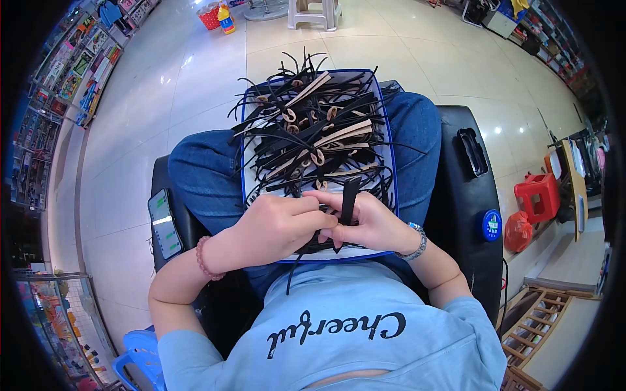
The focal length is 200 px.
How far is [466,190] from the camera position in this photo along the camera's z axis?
341mm

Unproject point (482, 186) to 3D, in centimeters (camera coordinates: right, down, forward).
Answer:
(38.5, -2.4, 33.1)

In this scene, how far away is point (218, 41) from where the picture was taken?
1143 millimetres

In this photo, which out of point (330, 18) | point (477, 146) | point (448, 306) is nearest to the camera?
point (448, 306)

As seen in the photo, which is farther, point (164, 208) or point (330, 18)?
point (330, 18)

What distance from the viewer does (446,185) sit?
0.367 meters

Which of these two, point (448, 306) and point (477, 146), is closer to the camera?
point (448, 306)

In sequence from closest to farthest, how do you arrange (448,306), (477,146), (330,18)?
1. (448,306)
2. (477,146)
3. (330,18)

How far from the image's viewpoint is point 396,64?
102.4cm

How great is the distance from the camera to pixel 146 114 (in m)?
1.105

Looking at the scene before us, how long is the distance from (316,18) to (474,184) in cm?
142.2

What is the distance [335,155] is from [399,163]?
126 mm

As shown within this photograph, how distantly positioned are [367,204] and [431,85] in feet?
4.187

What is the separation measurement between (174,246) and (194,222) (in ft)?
0.244

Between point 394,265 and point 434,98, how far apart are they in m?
1.104

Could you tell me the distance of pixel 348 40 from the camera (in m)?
1.065

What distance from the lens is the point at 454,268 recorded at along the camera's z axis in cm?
28.6

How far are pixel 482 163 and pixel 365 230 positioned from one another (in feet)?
1.178

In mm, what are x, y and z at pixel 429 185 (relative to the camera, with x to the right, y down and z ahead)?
(240, -25, 363)

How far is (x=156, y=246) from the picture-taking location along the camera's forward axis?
0.354m

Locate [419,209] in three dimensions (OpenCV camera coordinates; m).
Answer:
(0.227, 0.026, 0.381)

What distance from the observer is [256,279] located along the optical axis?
0.430 m
